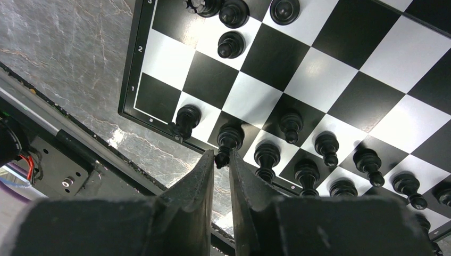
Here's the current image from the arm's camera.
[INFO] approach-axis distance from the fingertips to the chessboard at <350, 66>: 3.1 cm.
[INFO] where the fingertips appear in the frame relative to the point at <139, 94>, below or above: Below.
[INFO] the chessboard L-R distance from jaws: 7.6 cm right.
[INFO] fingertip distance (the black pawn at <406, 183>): 13.0 cm.
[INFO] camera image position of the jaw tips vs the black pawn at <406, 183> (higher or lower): Higher.
